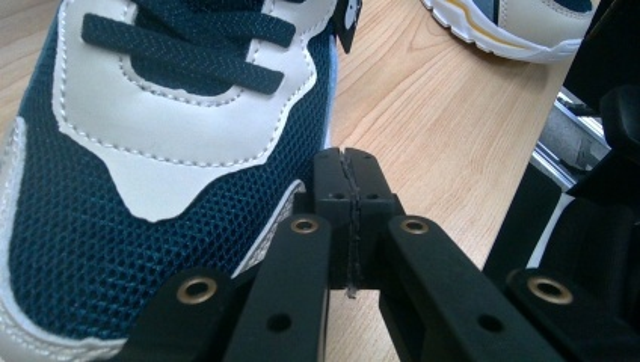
In this photo, of the surface at [584, 260] and the surface at [373, 329], the one closer to the camera is the surface at [373, 329].
From where the picture was taken, the surface at [215, 285] is about 60 mm away.
The z-distance from the camera to the surface at [462, 180] is 175 mm.
